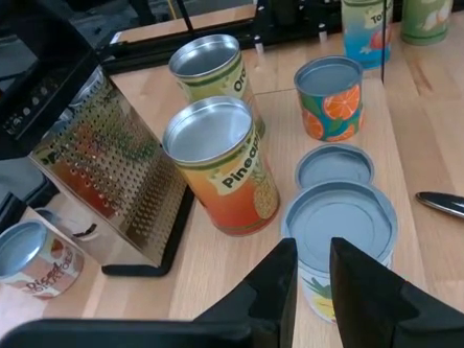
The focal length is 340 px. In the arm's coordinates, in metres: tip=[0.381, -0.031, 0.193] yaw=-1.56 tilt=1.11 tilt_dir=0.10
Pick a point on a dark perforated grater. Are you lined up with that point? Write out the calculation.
Dark perforated grater: pixel (111, 157)
Spot straight below the gripper: below the image
Offset right in the image ≈ -0.168 m
Offset up in the image ≈ 0.157 m
Image right, in the arm's axes = (cos(yaw), sin(yaw)) = (cos(-1.56), sin(-1.56)) = (0.011, -1.000)
Image up, in the arm's axes = (-sin(yaw), cos(yaw)) = (1.000, 0.011)
Move = offset right × image right + offset up × image up = -0.168 × (0.011, -1.000) + 0.157 × (1.000, 0.011) = (0.155, 0.170) m
New position = tip + move = (0.381, -0.031) + (0.155, 0.170) = (0.536, 0.139) m
Length of the move = √(0.155² + 0.170²) = 0.230 m
Lined up (within 0.02 m)? 0.230 ≥ 0.02, so no
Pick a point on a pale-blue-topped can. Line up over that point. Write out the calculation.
Pale-blue-topped can: pixel (340, 224)
Spot straight below the gripper: below the image
Offset right in the image ≈ 0.014 m
Offset up in the image ≈ 0.060 m
Image right, in the arm's axes = (cos(yaw), sin(yaw)) = (cos(-1.56), sin(-1.56)) = (0.011, -1.000)
Image up, in the arm's axes = (-sin(yaw), cos(yaw)) = (1.000, 0.011)
Move = offset right × image right + offset up × image up = 0.014 × (0.011, -1.000) + 0.060 × (1.000, 0.011) = (0.060, -0.013) m
New position = tip + move = (0.381, -0.031) + (0.060, -0.013) = (0.441, -0.044) m
Length of the move = √(0.060² + (-0.013)²) = 0.061 m
Already lined up (within 0.02 m)? 0.061 ≥ 0.02, so no
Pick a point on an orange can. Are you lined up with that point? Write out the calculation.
Orange can: pixel (329, 96)
Spot straight below the gripper: below the image
Offset right in the image ≈ 0.021 m
Offset up in the image ≈ 0.208 m
Image right, in the arm's axes = (cos(yaw), sin(yaw)) = (cos(-1.56), sin(-1.56)) = (0.011, -1.000)
Image up, in the arm's axes = (-sin(yaw), cos(yaw)) = (1.000, 0.011)
Move = offset right × image right + offset up × image up = 0.021 × (0.011, -1.000) + 0.208 × (1.000, 0.011) = (0.208, -0.019) m
New position = tip + move = (0.381, -0.031) + (0.208, -0.019) = (0.589, -0.050) m
Length of the move = √(0.208² + (-0.019)²) = 0.209 m
Lined up (within 0.02 m)? 0.209 ≥ 0.02, so no
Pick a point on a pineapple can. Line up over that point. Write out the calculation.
Pineapple can: pixel (219, 157)
Spot straight below the gripper: below the image
Offset right in the image ≈ -0.058 m
Offset up in the image ≈ 0.108 m
Image right, in the arm's axes = (cos(yaw), sin(yaw)) = (cos(-1.56), sin(-1.56)) = (0.011, -1.000)
Image up, in the arm's axes = (-sin(yaw), cos(yaw)) = (1.000, 0.011)
Move = offset right × image right + offset up × image up = -0.058 × (0.011, -1.000) + 0.108 × (1.000, 0.011) = (0.107, 0.059) m
New position = tip + move = (0.381, -0.031) + (0.107, 0.059) = (0.488, 0.028) m
Length of the move = √(0.107² + 0.059²) = 0.122 m
Already lined up (within 0.02 m)? 0.122 ≥ 0.02, so no
